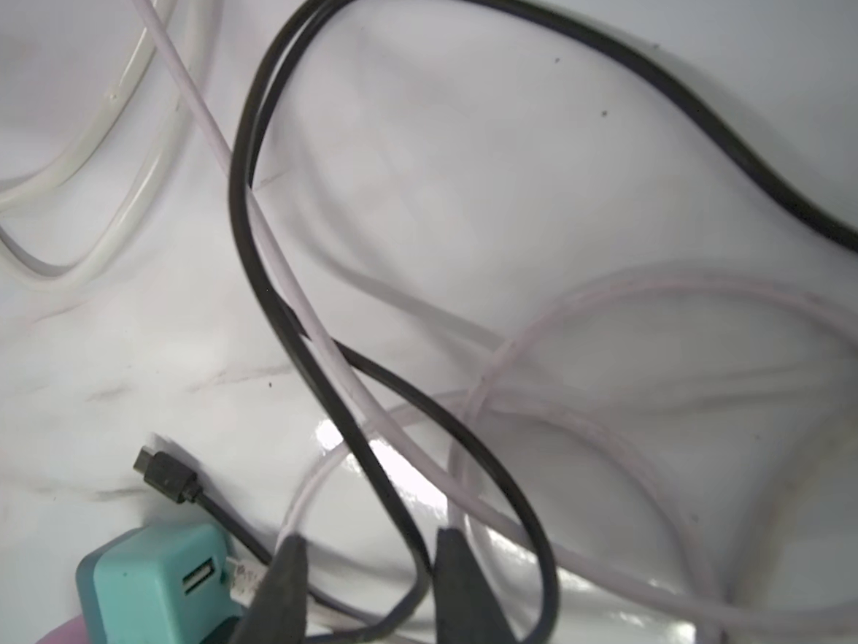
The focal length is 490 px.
Would you agree or disagree with calling it a mistake to say the free plug @ (165,477) is right of the gripper from the camera's view? Format: JSON
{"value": "agree"}
Swinging the camera right or left would put the loose teal charger @ (151,602) closer to the centre of view. Which is it? Format: JSON
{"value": "left"}
Using screen coordinates where y increases downward, is the dy needed to move a cursor from the loose teal charger @ (151,602) to the free plug @ (165,477) negative or positive? Format: JSON
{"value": "negative"}
